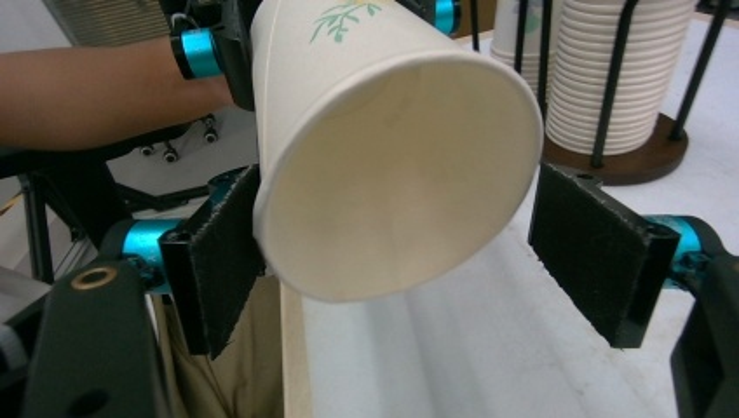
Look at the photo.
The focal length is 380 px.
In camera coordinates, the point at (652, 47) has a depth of 22.4 cm.
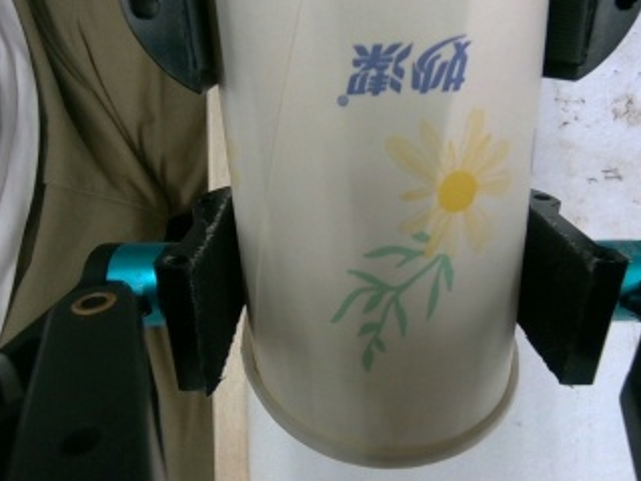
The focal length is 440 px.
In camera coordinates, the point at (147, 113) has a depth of 30.3 cm.
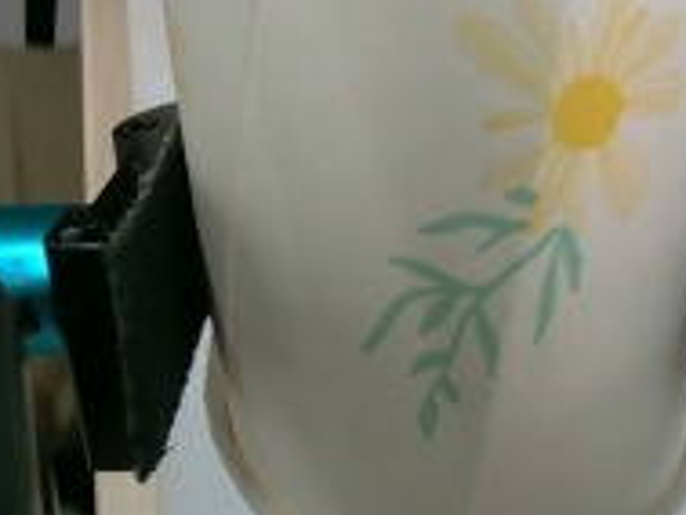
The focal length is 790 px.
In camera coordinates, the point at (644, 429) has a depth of 9.2 cm.
